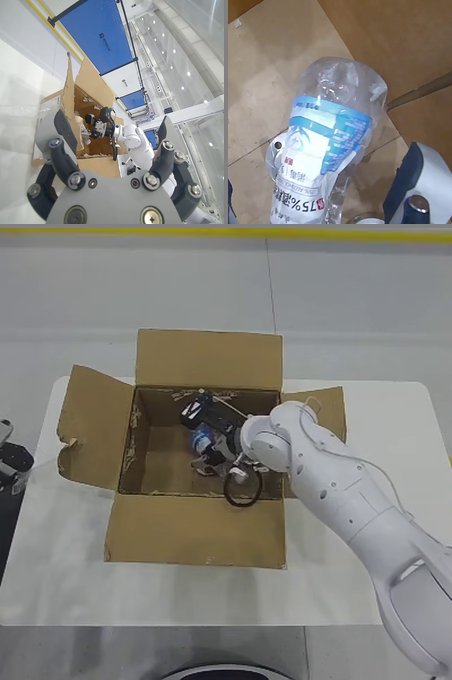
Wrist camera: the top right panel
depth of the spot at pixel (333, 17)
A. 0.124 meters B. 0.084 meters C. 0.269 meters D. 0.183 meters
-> D.
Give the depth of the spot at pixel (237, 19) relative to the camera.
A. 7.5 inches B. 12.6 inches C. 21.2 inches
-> A.
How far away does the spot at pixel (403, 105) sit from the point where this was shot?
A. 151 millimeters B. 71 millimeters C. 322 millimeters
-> A.
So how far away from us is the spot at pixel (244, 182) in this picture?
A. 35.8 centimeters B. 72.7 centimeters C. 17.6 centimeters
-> C.
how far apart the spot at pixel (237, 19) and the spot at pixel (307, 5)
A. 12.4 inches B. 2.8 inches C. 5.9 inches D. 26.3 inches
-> B.
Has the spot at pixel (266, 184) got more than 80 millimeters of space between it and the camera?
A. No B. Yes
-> B.
